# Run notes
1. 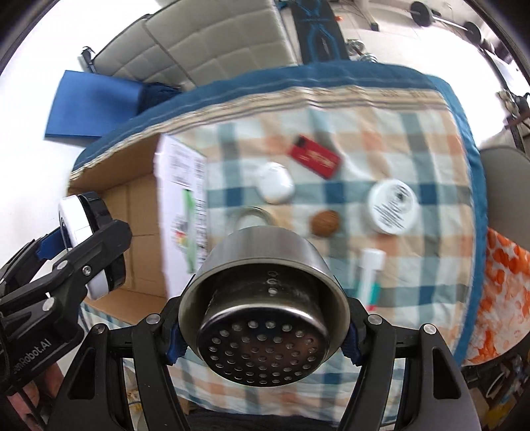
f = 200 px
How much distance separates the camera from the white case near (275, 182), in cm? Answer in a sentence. Seen from the camera, the white case near (275, 182) lies at a depth of 23.8 cm.
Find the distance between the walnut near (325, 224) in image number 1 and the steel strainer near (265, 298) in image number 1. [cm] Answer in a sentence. The Euclidean distance from the walnut near (325, 224) in image number 1 to the steel strainer near (265, 298) in image number 1 measures 17.2 cm.
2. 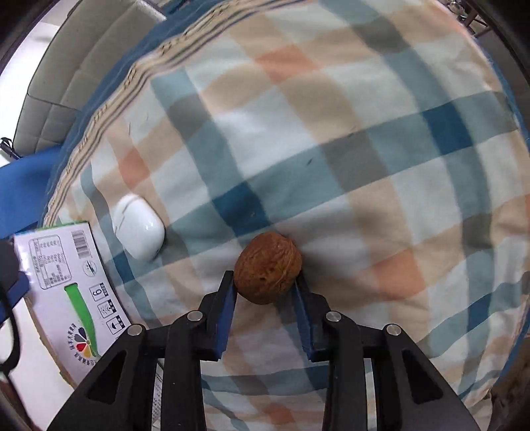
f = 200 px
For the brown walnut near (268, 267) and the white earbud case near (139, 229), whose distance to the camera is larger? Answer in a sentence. When the brown walnut near (268, 267) and the white earbud case near (139, 229) are compared by camera distance, the farther is the white earbud case.
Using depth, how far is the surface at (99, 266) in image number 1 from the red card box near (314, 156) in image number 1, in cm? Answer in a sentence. Measured in 3D, the distance from the surface at (99, 266) in image number 1 to the red card box near (314, 156) in image number 1 is 23.5 cm.
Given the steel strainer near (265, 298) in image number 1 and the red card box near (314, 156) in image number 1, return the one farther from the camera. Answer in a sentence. Depth comparison of the steel strainer near (265, 298) in image number 1 and the red card box near (314, 156) in image number 1: the farther is the red card box.
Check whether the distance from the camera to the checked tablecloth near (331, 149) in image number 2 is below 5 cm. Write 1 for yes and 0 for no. 0
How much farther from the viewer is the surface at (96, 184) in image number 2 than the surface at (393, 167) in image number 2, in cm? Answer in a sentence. How much farther the surface at (96, 184) in image number 2 is than the surface at (393, 167) in image number 2 from the camera: 6.5 cm.
